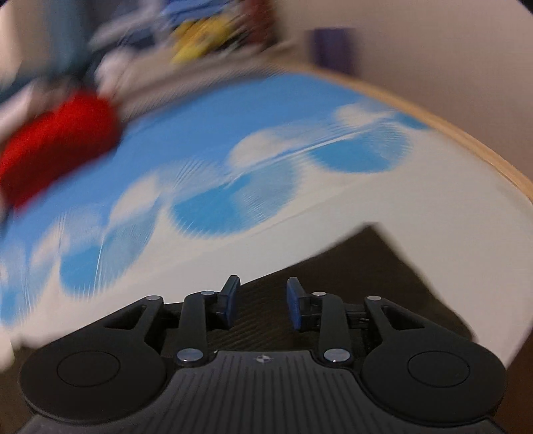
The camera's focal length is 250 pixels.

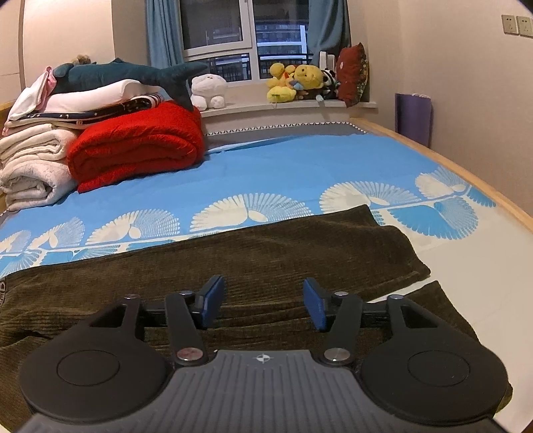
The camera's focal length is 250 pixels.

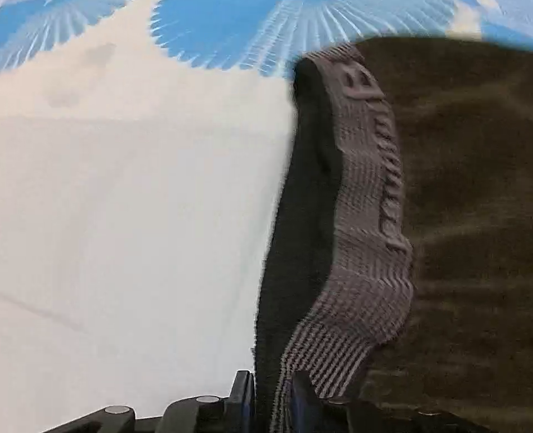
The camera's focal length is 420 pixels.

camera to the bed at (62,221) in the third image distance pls 25.2 cm
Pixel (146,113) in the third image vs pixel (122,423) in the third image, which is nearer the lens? pixel (122,423) in the third image
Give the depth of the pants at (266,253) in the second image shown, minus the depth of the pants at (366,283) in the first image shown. 11.8 cm
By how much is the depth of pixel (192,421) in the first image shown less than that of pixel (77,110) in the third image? 26.8 cm
